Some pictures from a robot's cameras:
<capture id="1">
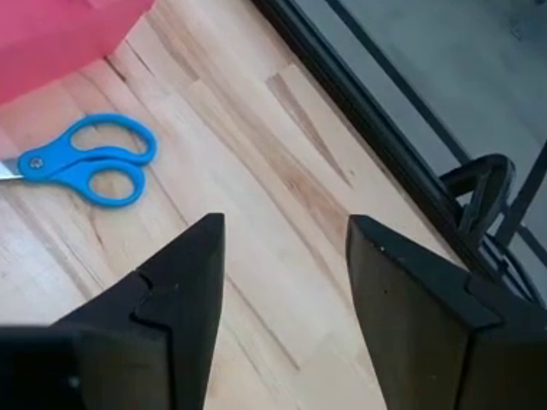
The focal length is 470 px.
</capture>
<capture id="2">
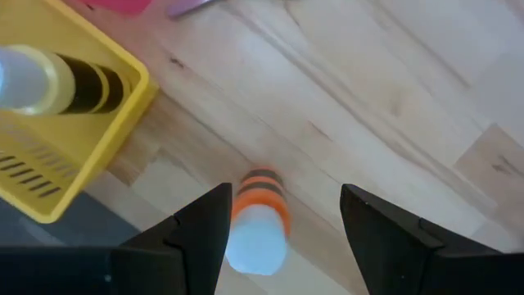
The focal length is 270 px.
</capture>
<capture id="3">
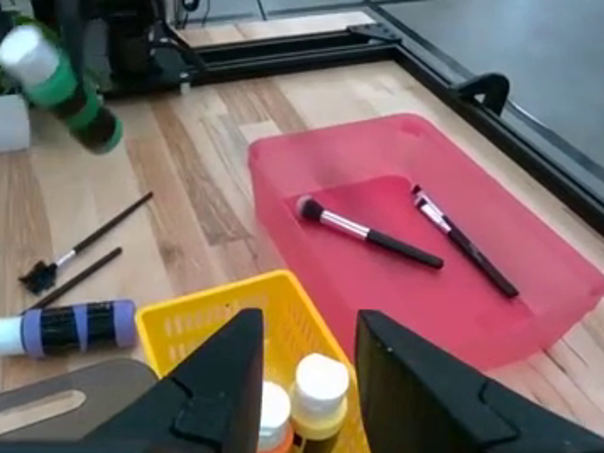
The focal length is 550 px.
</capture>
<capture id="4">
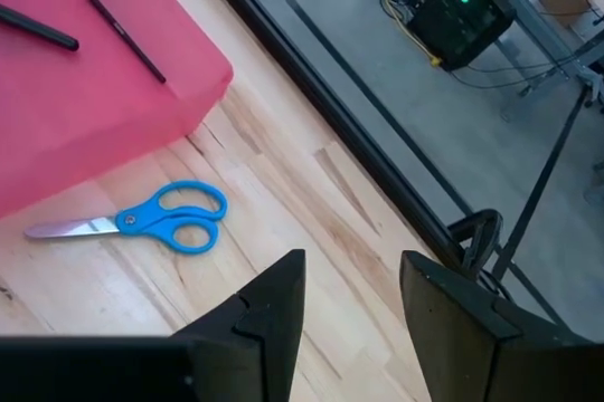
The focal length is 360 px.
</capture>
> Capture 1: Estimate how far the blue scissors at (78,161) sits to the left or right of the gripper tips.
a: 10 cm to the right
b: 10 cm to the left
b
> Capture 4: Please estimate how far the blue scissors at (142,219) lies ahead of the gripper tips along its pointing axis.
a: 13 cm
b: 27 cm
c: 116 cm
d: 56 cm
a
